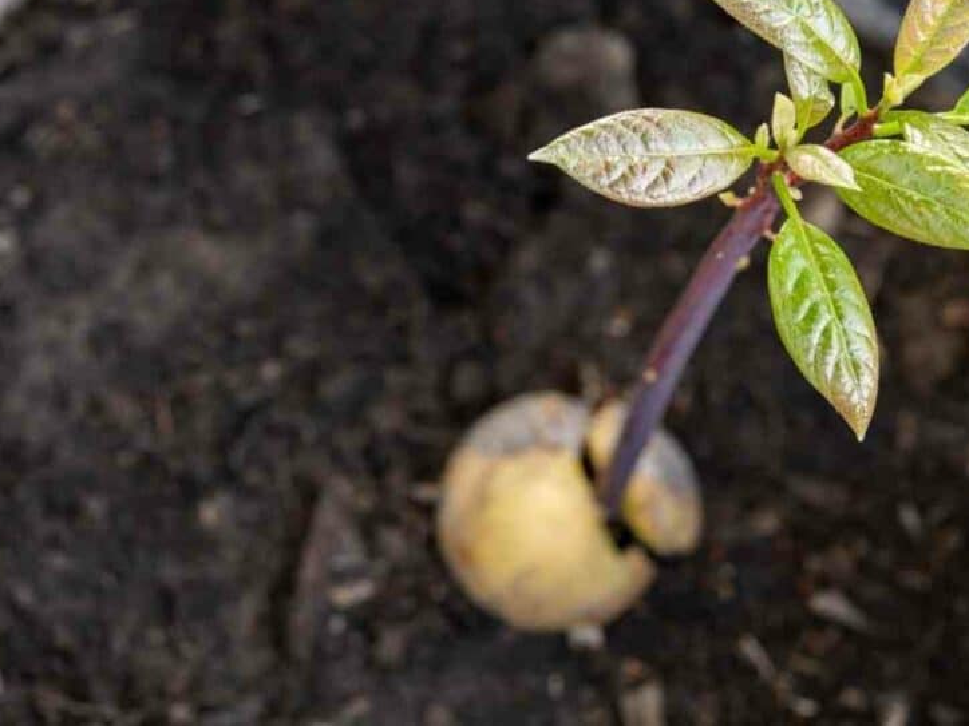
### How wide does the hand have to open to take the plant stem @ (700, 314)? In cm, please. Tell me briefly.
A grasp on the plant stem @ (700, 314) requires a jaw opening of about 0.5 centimetres.

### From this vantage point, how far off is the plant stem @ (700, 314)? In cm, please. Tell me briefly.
The plant stem @ (700, 314) lies at roughly 32.0 centimetres from the camera.

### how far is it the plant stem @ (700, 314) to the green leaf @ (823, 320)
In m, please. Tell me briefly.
Going straight from the plant stem @ (700, 314) to the green leaf @ (823, 320) covers 0.050 metres.

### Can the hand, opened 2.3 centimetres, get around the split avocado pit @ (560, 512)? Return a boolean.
false

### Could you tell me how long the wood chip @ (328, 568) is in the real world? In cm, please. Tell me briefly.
The length of the wood chip @ (328, 568) is about 3.3 centimetres.

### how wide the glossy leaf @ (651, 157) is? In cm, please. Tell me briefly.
A gripper closing on the glossy leaf @ (651, 157) needs an opening of about 1.1 centimetres.

